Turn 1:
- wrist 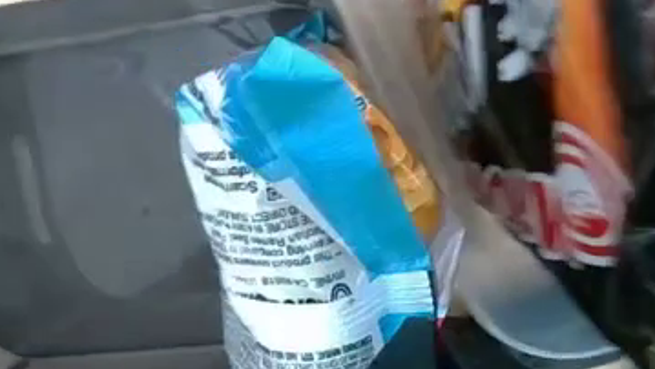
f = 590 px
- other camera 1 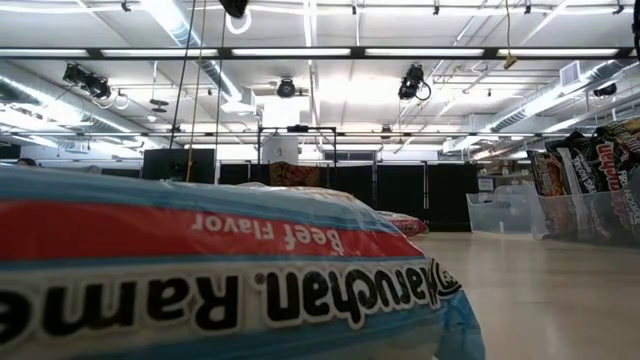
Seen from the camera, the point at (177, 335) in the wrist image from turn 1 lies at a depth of 233 mm.
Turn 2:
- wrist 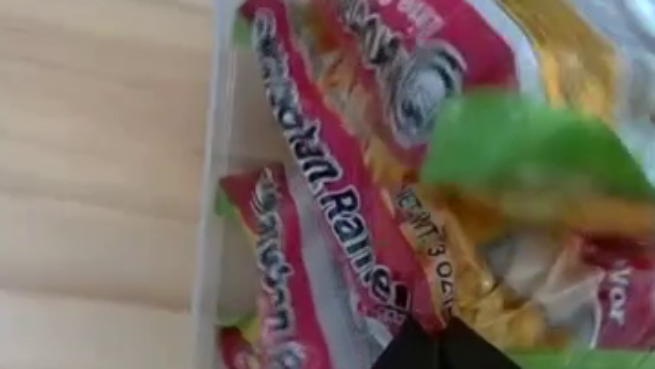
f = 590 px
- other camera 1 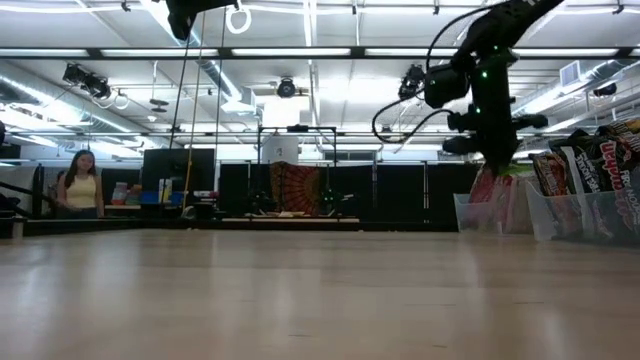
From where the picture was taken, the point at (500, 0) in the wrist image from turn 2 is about 112 mm away.
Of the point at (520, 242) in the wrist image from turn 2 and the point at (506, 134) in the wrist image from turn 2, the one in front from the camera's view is the point at (506, 134) in the wrist image from turn 2.
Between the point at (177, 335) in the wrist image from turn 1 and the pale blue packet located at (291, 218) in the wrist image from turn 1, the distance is 144 mm.
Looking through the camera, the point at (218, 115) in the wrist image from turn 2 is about 210 mm away.
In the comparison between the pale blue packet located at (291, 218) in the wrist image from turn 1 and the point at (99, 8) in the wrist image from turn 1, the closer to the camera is the pale blue packet located at (291, 218) in the wrist image from turn 1.
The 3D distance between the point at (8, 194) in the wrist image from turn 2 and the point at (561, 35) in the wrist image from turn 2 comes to 167 mm.
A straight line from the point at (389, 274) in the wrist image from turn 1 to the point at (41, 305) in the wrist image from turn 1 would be 186 mm long.
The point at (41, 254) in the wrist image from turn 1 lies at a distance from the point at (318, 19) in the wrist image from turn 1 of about 142 mm.
